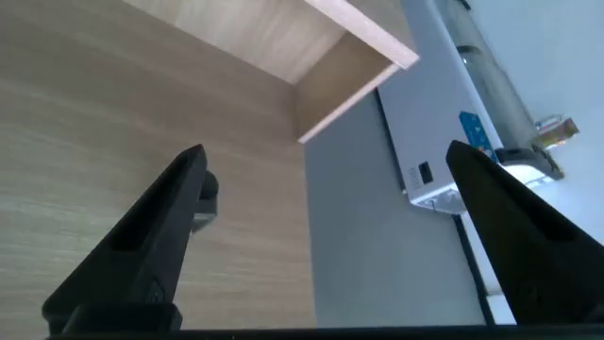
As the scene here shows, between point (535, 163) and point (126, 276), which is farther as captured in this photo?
point (535, 163)

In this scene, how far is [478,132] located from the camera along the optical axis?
1.592m

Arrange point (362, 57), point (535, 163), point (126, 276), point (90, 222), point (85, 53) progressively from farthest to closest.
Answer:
point (535, 163) > point (362, 57) > point (85, 53) > point (90, 222) > point (126, 276)

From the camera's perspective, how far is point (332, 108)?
54.4 centimetres

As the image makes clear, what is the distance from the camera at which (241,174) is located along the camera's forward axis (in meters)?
0.467

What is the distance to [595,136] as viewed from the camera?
57.60 inches

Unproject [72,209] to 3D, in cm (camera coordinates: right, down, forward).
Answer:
(-23.8, 4.3, 31.7)

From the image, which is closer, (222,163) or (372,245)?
(222,163)

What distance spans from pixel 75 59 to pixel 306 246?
40.6 cm

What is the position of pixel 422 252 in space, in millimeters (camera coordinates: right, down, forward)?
(741, 510, 1828)

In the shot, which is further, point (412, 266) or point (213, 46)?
point (412, 266)

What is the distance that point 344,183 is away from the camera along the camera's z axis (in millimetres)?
1660

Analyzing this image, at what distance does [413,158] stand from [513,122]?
0.551 meters

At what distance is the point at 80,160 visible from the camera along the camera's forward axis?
341 mm

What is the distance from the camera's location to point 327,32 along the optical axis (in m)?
0.533

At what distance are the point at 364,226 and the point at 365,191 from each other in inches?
8.67

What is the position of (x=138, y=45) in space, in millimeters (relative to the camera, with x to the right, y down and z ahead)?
(-237, -180, 447)

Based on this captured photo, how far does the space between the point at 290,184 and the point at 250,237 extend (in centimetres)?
12.5

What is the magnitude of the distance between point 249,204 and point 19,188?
0.844 feet

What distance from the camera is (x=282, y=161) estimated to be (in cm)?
53.1

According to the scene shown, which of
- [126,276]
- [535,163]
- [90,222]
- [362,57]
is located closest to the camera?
[126,276]

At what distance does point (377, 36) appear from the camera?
0.384 m

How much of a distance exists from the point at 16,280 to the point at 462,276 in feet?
7.418
